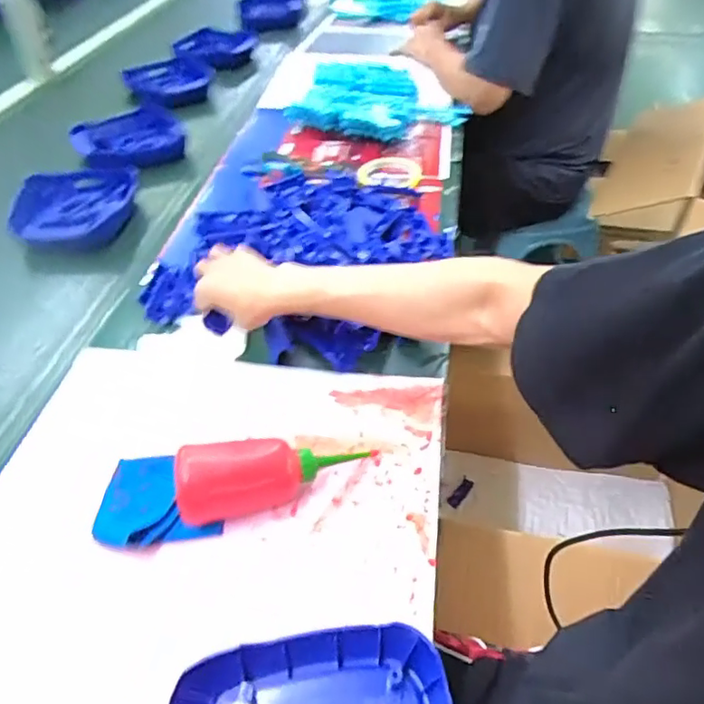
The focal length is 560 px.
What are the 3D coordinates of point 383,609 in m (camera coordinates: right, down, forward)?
(0.024, 0.196, 0.431)

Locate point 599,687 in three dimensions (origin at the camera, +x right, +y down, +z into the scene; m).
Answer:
(0.141, 0.192, 0.323)

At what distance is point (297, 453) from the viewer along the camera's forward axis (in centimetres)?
48.3

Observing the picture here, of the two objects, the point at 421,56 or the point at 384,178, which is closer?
the point at 384,178

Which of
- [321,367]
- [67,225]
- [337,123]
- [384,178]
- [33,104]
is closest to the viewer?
[321,367]

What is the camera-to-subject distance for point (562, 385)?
12.43 inches

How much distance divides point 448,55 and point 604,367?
1044 millimetres

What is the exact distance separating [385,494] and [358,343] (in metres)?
0.18

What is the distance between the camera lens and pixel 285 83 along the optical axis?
1.20 m

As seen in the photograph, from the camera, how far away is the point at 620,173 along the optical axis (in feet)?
4.18

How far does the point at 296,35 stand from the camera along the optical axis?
1.45 meters

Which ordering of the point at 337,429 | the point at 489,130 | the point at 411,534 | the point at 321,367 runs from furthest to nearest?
the point at 489,130, the point at 321,367, the point at 337,429, the point at 411,534

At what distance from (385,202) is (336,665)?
1.922 ft

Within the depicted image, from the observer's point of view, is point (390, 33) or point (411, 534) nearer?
point (411, 534)

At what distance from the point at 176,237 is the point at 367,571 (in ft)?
1.72

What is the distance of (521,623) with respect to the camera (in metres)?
0.87

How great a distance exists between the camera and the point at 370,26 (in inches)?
55.76

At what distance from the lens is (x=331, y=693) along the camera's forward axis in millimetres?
385

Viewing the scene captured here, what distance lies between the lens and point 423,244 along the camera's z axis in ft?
2.45

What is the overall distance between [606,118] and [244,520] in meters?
1.19

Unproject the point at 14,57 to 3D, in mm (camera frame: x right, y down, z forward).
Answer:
(-735, -641, 1229)

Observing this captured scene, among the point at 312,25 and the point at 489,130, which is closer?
the point at 489,130

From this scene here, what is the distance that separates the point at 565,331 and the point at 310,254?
1.286 feet
